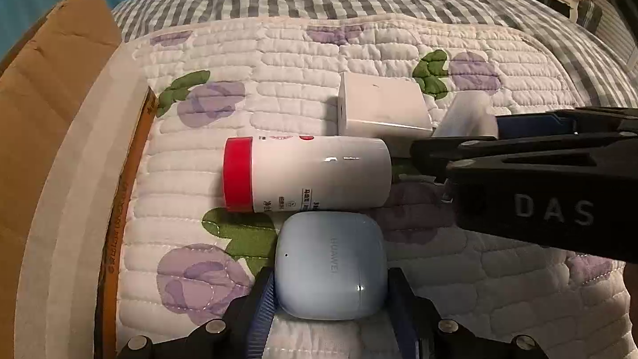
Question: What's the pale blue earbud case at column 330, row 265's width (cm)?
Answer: 4.5 centimeters wide.

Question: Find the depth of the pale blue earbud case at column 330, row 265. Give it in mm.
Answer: It's roughly 103 millimeters from the lens.

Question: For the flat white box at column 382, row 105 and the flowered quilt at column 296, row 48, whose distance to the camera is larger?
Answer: The flowered quilt is farther.

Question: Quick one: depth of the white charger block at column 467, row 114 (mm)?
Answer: Approximately 117 millimeters.

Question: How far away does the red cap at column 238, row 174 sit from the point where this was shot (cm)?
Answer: The camera is 10.7 centimeters from the red cap at column 238, row 174.

